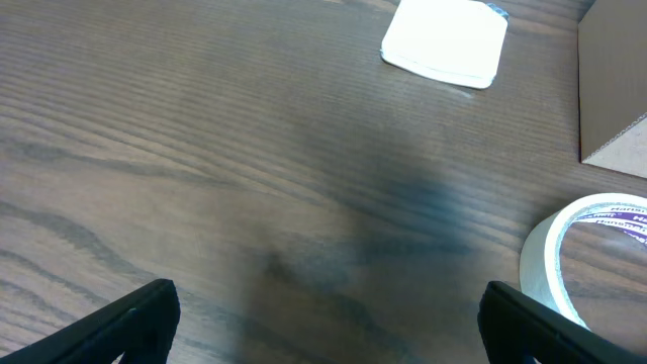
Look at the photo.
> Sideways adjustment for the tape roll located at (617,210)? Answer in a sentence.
With respect to the gripper tips, the lateral displacement of the tape roll located at (617,210) is 153 millimetres to the right.
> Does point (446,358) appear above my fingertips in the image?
No.
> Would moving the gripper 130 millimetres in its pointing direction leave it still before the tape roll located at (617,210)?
No
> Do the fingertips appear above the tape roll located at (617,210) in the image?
No.
